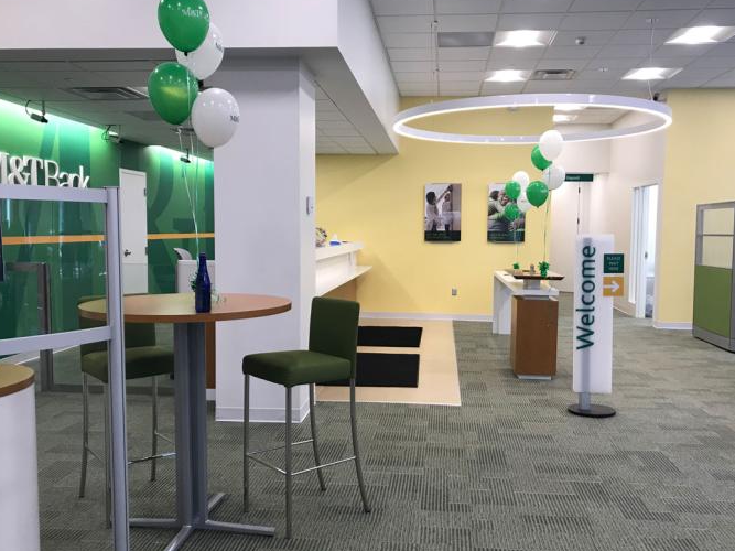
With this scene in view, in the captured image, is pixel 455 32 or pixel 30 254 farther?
pixel 455 32

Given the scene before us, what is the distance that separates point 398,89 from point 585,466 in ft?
23.4

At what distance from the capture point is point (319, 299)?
3.53 metres

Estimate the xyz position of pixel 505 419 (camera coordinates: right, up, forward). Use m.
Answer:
(0.98, -1.02, 4.89)

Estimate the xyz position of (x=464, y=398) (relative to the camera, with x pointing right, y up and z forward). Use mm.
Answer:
(775, -983, 5510)

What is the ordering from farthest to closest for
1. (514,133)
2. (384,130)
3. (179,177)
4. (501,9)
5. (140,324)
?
(179,177)
(514,133)
(384,130)
(501,9)
(140,324)

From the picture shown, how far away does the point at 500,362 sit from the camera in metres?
7.08

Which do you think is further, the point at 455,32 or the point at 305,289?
the point at 455,32

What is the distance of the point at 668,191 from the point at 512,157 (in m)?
2.20

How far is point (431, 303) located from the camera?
10549 mm

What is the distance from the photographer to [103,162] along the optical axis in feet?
30.9

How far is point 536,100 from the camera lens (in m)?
5.85

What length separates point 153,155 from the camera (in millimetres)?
11095

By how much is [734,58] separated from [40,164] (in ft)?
25.9

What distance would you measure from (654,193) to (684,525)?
29.4ft

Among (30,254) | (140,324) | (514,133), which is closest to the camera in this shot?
(30,254)

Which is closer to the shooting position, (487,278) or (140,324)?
(140,324)

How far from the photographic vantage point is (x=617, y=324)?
10030 mm

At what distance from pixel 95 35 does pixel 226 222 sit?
144 centimetres

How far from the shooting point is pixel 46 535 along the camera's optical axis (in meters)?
3.02

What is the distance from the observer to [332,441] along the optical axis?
4.35 metres

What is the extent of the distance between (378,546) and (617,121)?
36.0 feet

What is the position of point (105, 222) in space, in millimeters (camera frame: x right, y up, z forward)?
(-721, 146, 1921)
